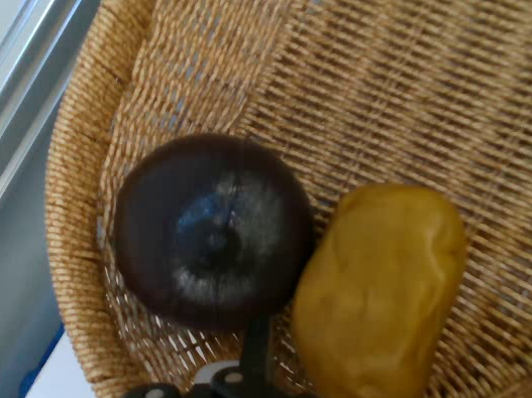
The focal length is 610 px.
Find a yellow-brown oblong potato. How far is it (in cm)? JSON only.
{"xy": [377, 295], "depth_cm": 22.1}
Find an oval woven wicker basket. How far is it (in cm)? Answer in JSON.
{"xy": [494, 83], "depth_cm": 26.5}
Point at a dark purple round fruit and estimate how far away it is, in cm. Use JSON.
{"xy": [210, 231], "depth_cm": 22.3}
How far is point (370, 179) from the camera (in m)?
0.277
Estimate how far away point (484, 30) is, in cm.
26.8
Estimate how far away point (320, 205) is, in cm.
28.1
